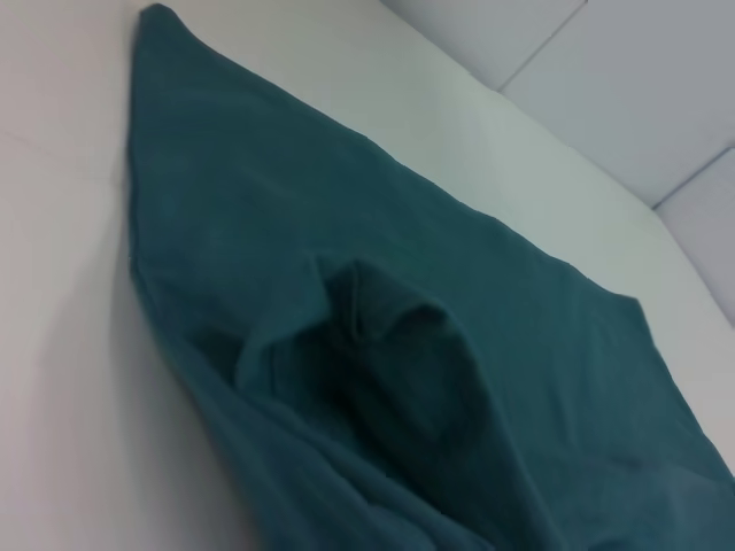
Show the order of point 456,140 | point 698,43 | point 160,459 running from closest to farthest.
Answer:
1. point 160,459
2. point 456,140
3. point 698,43

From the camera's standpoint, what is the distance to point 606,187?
1.021 m

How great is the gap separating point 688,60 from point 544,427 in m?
0.740

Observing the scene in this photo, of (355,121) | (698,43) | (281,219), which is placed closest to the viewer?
(281,219)

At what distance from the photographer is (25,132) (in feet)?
0.959

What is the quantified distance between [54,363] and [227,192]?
0.151 m

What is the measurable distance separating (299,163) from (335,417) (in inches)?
7.29

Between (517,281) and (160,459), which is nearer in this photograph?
(160,459)

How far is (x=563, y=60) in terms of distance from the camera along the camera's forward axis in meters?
0.934

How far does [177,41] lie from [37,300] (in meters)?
0.229

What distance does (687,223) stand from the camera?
110.1 cm

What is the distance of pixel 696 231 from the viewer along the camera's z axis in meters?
1.084

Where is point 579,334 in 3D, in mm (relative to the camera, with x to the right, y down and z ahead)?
(175, 43, 561)

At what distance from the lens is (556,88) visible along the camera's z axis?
0.963 m

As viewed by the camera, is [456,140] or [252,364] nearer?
[252,364]

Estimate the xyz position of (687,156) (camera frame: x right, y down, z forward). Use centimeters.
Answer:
(50.2, -19.0, 108.4)

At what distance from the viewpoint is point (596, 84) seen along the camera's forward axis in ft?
3.172

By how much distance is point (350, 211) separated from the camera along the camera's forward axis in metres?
0.438

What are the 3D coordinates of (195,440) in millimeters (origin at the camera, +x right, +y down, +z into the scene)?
(-58, 56, 247)

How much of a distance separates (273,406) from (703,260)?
96.1 centimetres

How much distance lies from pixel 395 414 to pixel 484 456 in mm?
42

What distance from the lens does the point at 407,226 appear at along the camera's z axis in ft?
1.570

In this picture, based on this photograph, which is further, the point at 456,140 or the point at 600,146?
the point at 600,146
